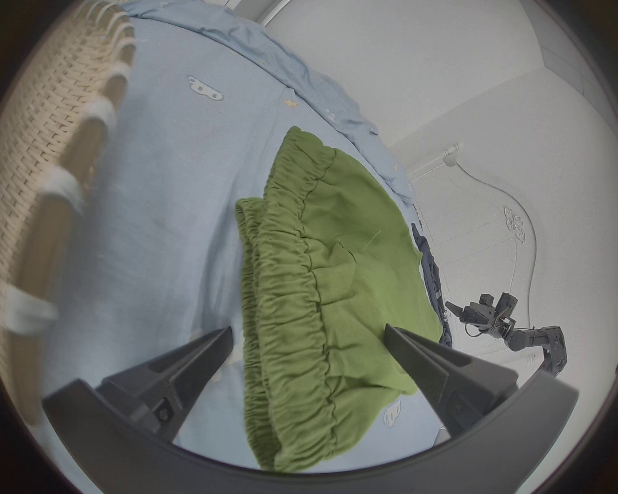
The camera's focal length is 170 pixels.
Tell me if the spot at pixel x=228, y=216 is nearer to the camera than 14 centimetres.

yep

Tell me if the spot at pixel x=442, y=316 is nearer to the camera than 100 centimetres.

yep

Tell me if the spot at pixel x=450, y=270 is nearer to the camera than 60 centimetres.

nope

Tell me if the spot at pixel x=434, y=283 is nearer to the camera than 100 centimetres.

yep

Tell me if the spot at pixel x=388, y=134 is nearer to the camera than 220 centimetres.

yep

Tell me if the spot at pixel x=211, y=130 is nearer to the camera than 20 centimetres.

yep

